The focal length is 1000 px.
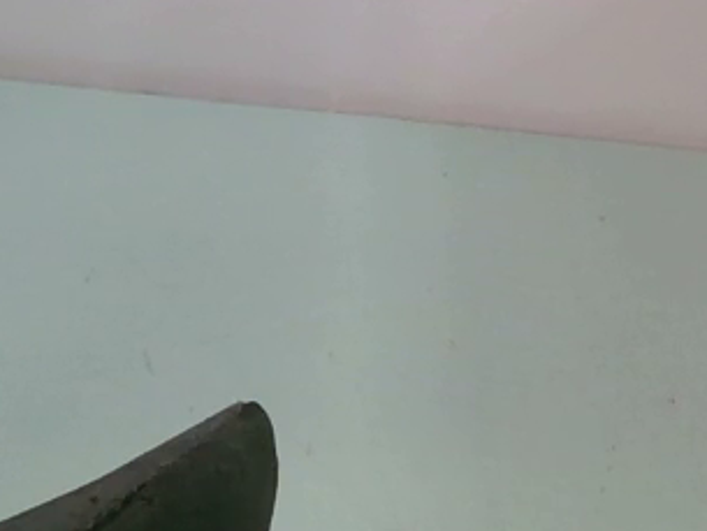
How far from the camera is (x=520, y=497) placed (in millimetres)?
559

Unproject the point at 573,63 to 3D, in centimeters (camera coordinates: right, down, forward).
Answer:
(16.2, -14.8, 72.0)

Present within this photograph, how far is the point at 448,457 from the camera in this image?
1.877 ft

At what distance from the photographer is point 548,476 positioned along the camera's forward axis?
0.568 metres

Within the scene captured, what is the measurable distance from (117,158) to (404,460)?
289 mm

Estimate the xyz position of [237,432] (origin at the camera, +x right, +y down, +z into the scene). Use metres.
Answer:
(-0.015, 0.022, 0.138)

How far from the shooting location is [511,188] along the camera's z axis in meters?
0.722

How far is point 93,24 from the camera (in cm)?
71.5

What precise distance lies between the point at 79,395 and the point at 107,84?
25.6 centimetres

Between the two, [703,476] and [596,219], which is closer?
[703,476]

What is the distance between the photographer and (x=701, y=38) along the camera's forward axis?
2.289ft

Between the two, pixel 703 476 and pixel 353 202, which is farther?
pixel 353 202

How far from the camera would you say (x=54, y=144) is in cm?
71.2

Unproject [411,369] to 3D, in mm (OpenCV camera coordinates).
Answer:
(37, 64, 611)

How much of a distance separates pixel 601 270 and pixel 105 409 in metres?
0.327

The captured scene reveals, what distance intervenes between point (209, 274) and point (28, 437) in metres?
0.142

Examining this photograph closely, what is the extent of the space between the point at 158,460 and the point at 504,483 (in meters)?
0.466

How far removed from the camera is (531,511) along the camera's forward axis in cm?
55.3

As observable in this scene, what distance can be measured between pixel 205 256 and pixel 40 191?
11.2cm

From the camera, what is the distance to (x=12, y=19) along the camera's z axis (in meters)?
0.716
